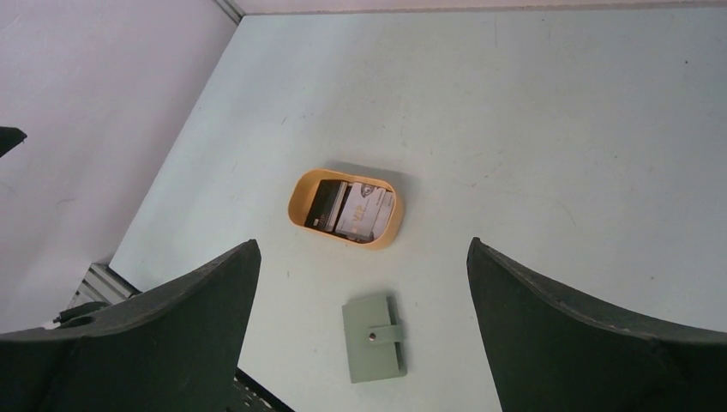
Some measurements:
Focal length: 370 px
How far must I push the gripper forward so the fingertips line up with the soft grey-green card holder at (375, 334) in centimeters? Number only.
9.5
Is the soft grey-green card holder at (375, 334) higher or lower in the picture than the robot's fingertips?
lower
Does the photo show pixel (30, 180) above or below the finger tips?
above
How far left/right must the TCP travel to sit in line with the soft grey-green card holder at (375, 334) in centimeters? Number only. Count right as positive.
1.3
